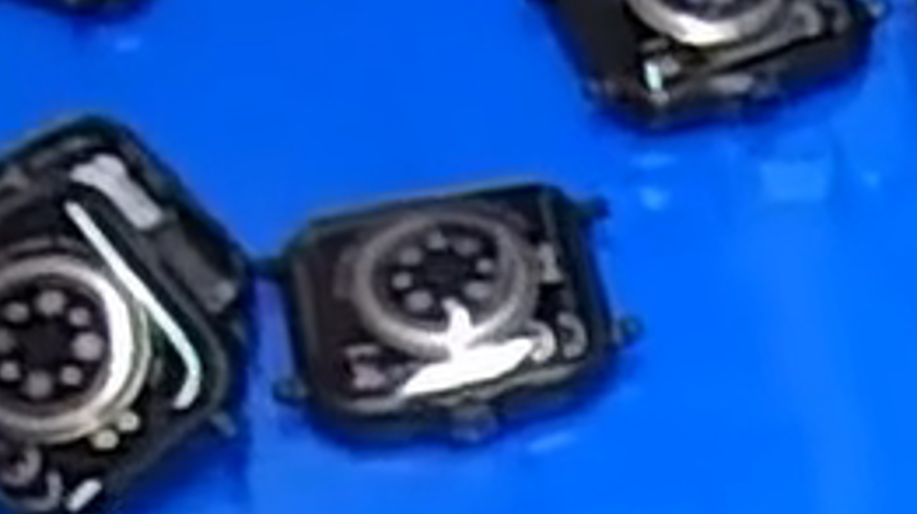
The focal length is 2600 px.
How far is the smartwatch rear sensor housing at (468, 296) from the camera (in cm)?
36.5
